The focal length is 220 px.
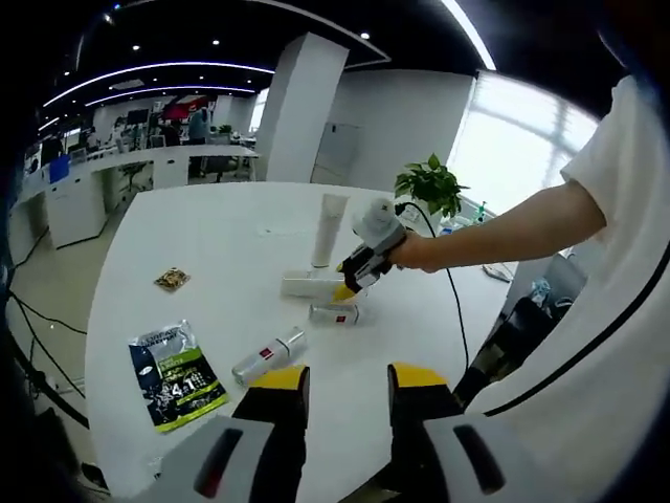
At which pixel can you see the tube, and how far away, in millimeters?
[330, 230], 422 millimeters

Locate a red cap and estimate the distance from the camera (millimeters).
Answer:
[268,356], 261 millimeters

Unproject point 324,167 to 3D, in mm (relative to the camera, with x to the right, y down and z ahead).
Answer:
(-354, -1648, 3452)

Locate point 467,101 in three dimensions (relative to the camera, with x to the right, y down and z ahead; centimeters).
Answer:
(145.3, -195.0, 177.9)

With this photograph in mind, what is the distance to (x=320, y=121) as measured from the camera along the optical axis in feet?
8.080

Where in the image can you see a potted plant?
(432,183)

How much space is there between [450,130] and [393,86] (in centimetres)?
117.1

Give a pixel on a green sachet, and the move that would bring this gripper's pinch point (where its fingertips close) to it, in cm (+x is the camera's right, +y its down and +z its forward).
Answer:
(173,375), offset (-22.7, 9.6, 7.6)

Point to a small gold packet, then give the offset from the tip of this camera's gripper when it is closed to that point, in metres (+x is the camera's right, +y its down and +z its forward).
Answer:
(172,279), offset (-0.341, -0.023, 0.217)

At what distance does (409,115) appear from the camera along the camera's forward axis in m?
2.347

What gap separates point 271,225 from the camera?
0.648 metres

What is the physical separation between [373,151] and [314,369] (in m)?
3.139

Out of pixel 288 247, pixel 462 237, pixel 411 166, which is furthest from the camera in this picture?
pixel 411 166

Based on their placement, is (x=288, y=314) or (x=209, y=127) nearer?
(x=288, y=314)

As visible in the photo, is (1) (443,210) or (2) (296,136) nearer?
(1) (443,210)

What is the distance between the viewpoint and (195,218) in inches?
22.08

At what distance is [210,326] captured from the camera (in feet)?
0.973

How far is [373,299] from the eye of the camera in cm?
47.4

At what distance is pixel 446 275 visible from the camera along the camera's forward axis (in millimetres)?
684

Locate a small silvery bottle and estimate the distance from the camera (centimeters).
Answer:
[333, 313], 37.8 centimeters

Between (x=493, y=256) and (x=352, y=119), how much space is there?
3.541m

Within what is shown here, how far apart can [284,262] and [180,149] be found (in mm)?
2681

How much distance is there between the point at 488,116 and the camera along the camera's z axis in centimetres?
169.3
